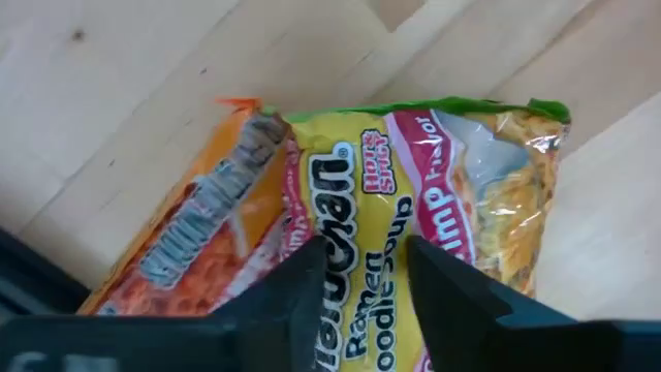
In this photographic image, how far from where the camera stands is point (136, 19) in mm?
118

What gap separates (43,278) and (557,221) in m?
0.235

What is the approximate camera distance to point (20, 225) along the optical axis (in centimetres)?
14.2

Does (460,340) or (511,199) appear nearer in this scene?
(460,340)

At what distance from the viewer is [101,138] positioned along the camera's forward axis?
0.132m

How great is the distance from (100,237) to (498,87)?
18.1 cm

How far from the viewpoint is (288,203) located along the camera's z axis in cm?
10.2

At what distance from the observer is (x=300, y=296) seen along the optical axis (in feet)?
0.220

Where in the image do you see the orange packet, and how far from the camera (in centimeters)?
(196, 257), 10.9 centimeters

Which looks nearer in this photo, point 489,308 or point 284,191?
point 489,308

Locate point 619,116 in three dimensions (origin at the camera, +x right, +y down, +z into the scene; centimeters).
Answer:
(12.2, -3.1, 14.2)

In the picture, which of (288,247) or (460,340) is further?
(288,247)

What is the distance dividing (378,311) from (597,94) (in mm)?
128

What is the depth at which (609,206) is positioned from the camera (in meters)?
0.157

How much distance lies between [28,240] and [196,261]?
0.312 ft

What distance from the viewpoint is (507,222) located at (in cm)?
10.5

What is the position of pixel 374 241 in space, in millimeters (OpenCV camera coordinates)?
(12, 15, 95)

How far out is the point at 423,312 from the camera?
8.9cm

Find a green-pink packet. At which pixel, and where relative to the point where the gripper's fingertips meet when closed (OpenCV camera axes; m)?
(413, 186), offset (0.013, -0.020, -0.013)
